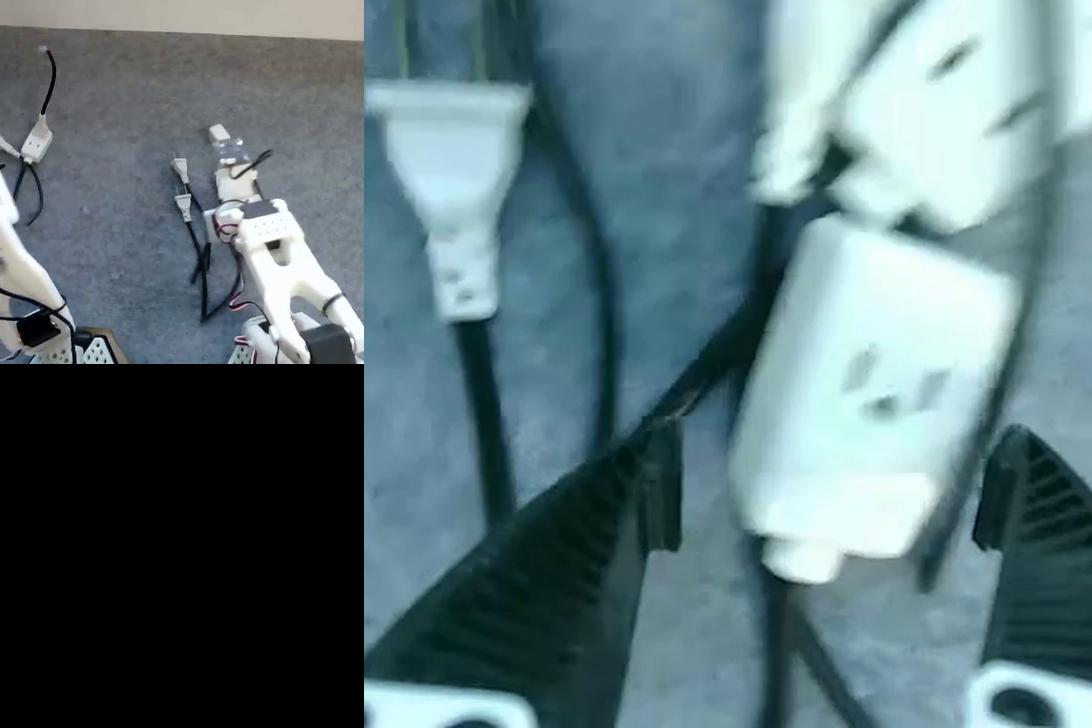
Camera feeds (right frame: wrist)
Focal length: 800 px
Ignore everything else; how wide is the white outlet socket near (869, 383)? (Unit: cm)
3.4 cm

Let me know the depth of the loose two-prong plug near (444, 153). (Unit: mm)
124 mm

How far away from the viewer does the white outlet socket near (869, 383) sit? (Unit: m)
0.114 m

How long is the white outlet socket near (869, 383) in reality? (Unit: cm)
5.6 cm

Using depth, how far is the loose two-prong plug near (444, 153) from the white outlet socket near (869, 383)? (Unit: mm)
74 mm

